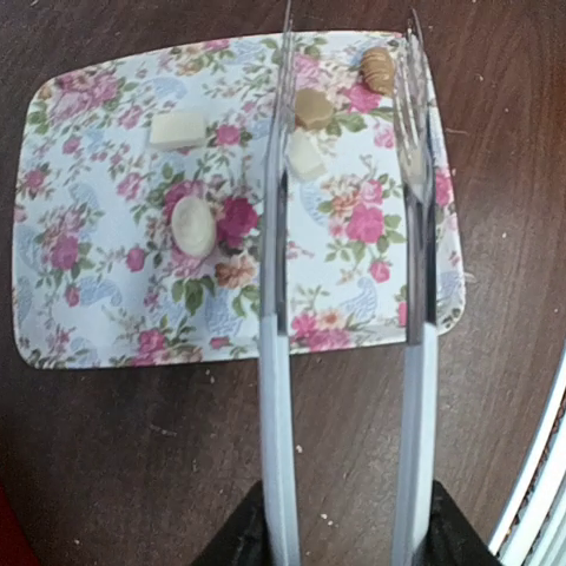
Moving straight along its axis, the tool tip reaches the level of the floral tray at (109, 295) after 139 millimeters.
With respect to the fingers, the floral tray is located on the left.
